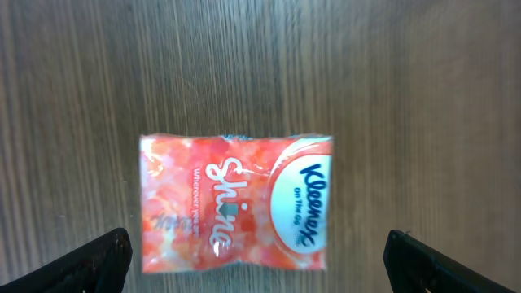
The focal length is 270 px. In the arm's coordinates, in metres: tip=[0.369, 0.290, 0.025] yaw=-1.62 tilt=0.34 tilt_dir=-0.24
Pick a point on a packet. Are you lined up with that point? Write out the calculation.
Packet: pixel (236, 190)
Going straight down, the gripper lands at: (257, 242)
Gap right in the picture ≈ -0.008 m
Gap up in the picture ≈ 0.019 m
Picture right, in the arm's axes = (cos(yaw), sin(yaw)) = (cos(-1.62), sin(-1.62)) = (-0.049, -0.999)
Picture up, in the arm's axes = (-sin(yaw), cos(yaw)) = (0.999, -0.049)
Move = gap right × picture right + gap up × picture up = -0.008 × (-0.049, -0.999) + 0.019 × (0.999, -0.049) = (0.019, 0.007) m
Target = tip + move = (0.369, 0.290) + (0.019, 0.007) = (0.388, 0.297) m
Distance to move = √(0.019² + 0.007²) = 0.02025 m
Lined up (within 0.02 m)? 0.02025 ≥ 0.02, so no
